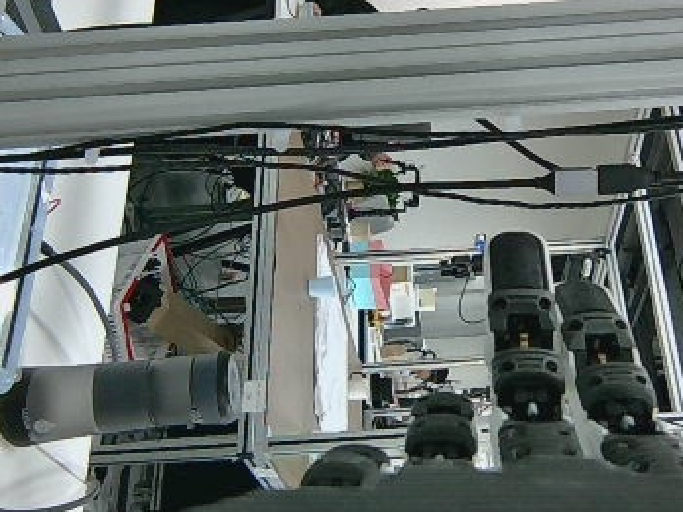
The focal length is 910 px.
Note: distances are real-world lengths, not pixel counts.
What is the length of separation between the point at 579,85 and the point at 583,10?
1.70 inches

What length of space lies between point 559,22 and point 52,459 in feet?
2.665

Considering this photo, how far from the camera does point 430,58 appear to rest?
1.597ft

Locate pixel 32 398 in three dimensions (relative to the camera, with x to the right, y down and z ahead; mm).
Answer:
(-307, 142, 959)

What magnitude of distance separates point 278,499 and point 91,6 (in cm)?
124.4

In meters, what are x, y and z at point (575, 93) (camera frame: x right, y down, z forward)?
(0.127, -0.088, 0.483)

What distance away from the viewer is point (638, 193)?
548 mm

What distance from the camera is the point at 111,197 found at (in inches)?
49.88

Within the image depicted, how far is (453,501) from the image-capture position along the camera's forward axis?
9.3cm

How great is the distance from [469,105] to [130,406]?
594 millimetres

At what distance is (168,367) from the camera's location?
96.9 centimetres

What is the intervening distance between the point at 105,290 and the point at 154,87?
773 millimetres

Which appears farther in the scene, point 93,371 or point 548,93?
point 93,371

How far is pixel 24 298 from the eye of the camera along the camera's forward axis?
2.791 feet

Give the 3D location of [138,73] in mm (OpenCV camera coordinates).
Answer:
(-109, -99, 507)

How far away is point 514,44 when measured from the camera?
483 millimetres

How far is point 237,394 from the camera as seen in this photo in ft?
3.267

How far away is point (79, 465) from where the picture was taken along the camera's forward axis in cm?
115.3

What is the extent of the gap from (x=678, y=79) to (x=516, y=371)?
0.331 meters
